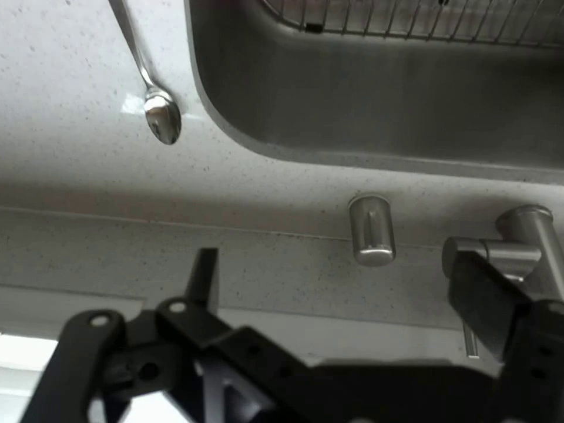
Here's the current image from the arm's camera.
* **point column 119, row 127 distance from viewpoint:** 408 millimeters.
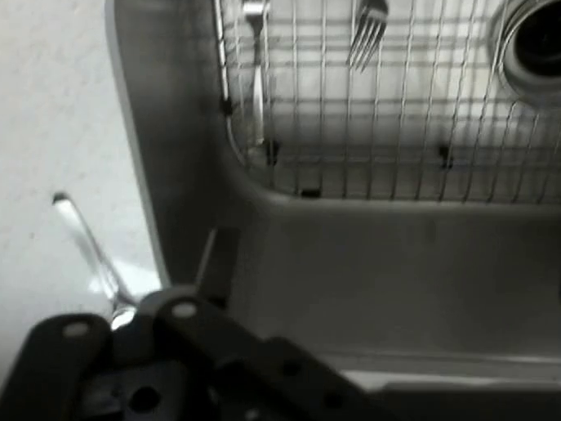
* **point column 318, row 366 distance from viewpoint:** 93 millimeters.
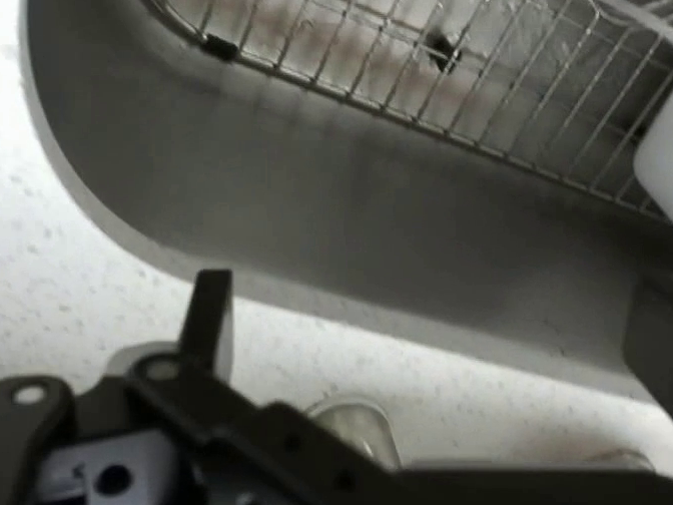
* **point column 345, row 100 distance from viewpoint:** 492 millimeters.
